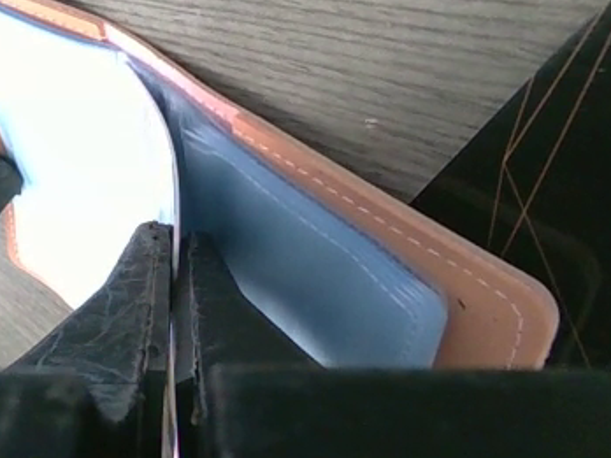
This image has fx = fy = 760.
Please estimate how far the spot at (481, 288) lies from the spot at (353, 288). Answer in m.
Looks like 0.022 meters.
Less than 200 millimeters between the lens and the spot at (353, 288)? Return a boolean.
true
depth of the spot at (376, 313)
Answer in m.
It's about 0.122 meters away.
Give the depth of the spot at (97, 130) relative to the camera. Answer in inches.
It's about 6.3 inches away.
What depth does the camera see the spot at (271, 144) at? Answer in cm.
Close to 12.6 centimeters.
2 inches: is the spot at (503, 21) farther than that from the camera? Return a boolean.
true
